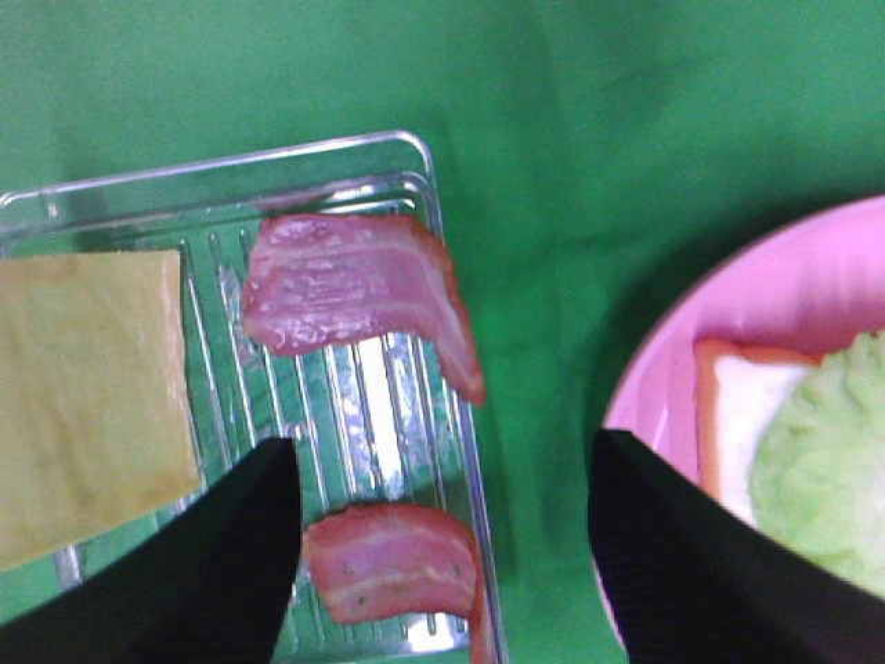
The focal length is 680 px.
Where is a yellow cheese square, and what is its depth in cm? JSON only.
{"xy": [97, 448], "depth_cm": 22.1}
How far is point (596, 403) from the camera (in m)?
0.250
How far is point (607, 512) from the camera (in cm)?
11.0
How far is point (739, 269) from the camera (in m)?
0.211
